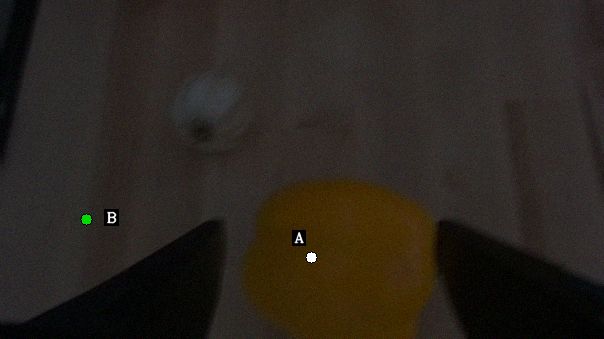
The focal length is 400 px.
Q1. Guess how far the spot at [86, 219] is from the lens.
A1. 242mm

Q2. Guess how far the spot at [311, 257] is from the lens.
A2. 154mm

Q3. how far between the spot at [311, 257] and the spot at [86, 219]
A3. 162mm

